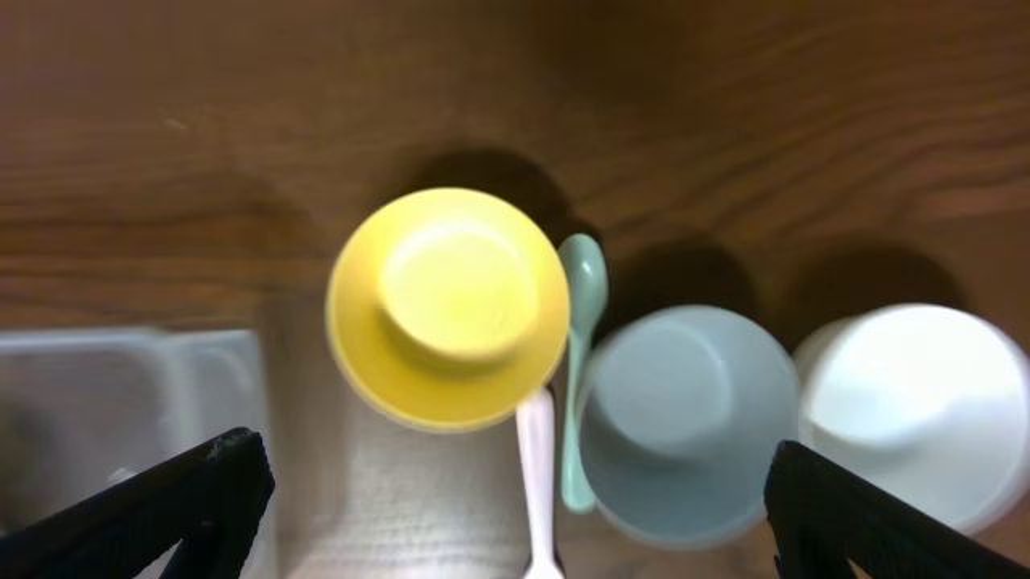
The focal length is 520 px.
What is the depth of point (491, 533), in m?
0.31
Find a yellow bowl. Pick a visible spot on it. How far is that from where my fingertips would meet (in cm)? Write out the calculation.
Where the fingertips would meet: pixel (509, 478), depth ≈ 9.5 cm
Yellow bowl: pixel (448, 290), depth ≈ 29.9 cm
Forward = object depth - fingertip depth = 29.9 - 9.5 = 20.4 cm
Right of the fingertips ≈ -3.5 cm
Down from the fingertips ≈ -3.3 cm
Distance = sqrt(forward^2 + right^2 + down^2) = sqrt(20.4^2 + (-3.5)^2 + (-3.3)^2) = 21.0 cm
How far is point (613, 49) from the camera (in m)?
0.30
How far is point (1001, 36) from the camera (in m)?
0.30
